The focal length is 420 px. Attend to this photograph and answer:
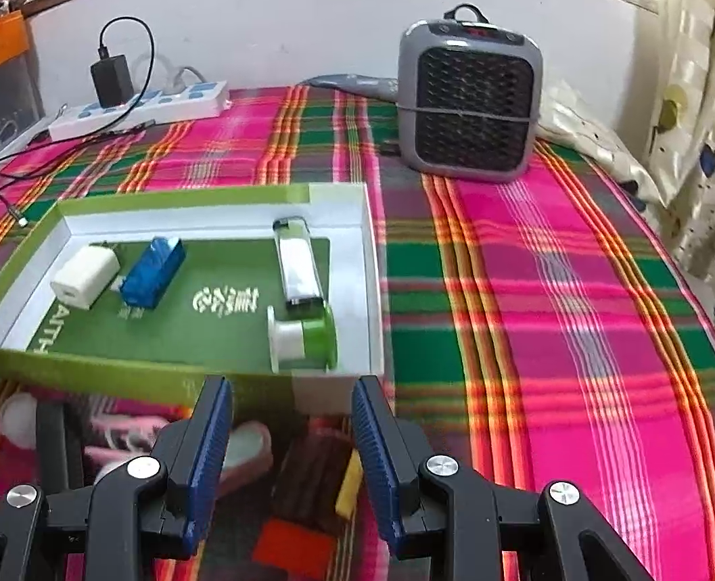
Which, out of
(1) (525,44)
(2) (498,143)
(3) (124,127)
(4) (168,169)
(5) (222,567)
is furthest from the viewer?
(3) (124,127)

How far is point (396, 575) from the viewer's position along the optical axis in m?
0.139

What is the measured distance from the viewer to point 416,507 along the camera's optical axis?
0.075 metres

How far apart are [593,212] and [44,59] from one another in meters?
0.814

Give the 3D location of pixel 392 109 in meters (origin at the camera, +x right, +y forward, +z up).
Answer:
(0.048, 0.470, 0.217)

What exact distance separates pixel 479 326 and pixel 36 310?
0.940 ft

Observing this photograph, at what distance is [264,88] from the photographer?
0.526 meters

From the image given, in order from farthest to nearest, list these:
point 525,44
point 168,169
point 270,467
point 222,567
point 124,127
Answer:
point 124,127 → point 168,169 → point 525,44 → point 270,467 → point 222,567

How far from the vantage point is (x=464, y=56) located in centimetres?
26.9

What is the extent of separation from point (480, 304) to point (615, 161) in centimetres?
33.5

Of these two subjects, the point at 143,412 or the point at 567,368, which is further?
the point at 567,368

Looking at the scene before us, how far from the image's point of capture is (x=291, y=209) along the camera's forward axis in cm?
27.7

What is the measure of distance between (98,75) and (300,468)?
52.9 cm

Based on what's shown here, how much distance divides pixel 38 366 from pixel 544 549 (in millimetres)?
225

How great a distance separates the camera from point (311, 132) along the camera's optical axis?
0.413 meters

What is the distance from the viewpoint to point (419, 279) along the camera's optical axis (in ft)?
0.849

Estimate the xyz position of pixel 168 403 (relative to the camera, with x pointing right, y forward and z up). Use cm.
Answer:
(-9.1, 18.4, -5.7)

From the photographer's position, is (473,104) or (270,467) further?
(473,104)

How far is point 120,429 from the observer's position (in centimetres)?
16.1

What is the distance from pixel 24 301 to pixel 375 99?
45.0 centimetres

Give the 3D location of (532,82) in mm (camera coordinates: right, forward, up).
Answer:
(143, 275, 158)

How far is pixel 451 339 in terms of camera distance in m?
0.225
